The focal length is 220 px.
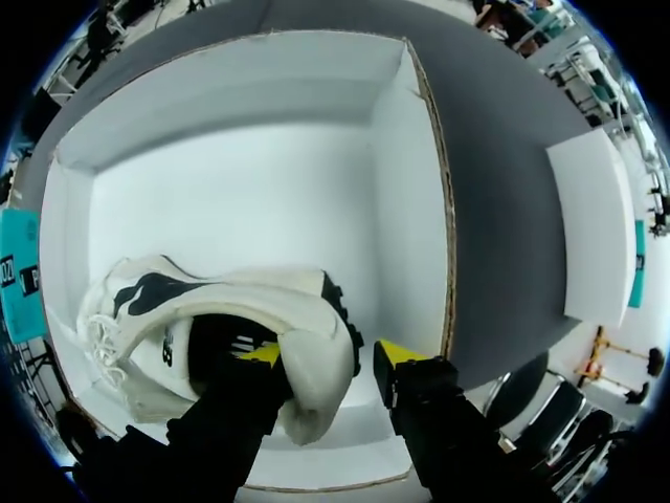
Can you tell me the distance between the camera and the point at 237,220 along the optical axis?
0.564 feet

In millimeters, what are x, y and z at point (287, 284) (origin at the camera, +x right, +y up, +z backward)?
(-37, -20, -164)

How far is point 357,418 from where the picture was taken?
0.17 metres

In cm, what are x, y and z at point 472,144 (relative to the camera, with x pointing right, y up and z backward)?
(15.8, 13.3, -19.6)

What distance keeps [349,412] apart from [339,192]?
0.21 metres

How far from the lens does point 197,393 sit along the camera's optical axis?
0.09 meters

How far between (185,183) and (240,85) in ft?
0.34

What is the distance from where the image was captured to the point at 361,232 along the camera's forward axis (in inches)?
7.22

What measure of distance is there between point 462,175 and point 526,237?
130 mm

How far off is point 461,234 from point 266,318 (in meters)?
0.19

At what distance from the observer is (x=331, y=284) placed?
0.18 meters

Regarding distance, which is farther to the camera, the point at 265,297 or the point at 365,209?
the point at 365,209

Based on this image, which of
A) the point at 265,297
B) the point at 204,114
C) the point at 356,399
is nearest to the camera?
the point at 265,297

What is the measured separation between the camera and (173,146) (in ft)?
0.53

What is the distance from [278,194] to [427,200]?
121mm

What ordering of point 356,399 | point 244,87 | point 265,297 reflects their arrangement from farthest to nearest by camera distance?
point 356,399 → point 244,87 → point 265,297

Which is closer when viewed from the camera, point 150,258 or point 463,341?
point 150,258

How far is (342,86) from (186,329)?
0.20 m

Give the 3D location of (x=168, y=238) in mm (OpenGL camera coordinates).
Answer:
(-159, 19, -164)

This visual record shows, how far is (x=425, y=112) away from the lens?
0.289 feet

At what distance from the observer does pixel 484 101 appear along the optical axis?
19.9cm

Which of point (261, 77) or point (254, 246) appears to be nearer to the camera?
point (261, 77)

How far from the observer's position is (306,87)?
5.37 inches
